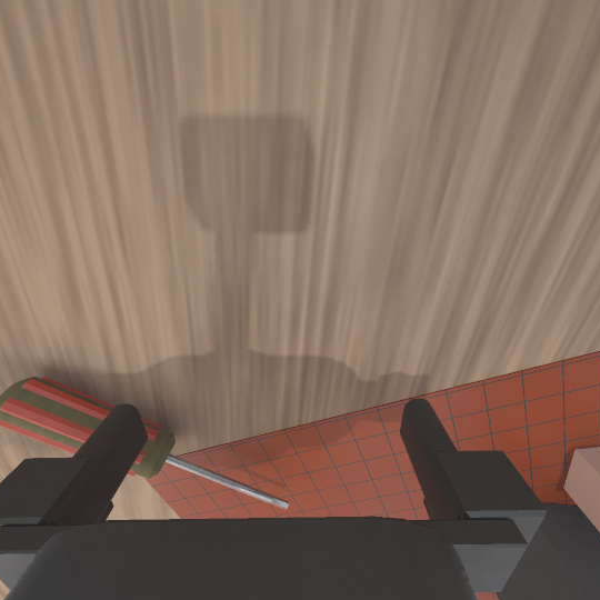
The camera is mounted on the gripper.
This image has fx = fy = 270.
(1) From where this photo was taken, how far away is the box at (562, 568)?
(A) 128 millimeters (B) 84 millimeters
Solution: A
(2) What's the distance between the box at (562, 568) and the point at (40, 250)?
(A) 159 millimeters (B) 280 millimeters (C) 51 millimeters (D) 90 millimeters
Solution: B
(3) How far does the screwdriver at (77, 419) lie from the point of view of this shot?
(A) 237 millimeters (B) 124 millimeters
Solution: B
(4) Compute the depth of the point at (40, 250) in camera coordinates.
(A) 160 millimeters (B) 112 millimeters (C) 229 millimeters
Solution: B
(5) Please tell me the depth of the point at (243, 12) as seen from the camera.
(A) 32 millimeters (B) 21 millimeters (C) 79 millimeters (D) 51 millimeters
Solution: C
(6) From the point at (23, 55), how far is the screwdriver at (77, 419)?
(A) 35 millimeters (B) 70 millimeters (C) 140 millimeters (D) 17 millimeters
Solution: C
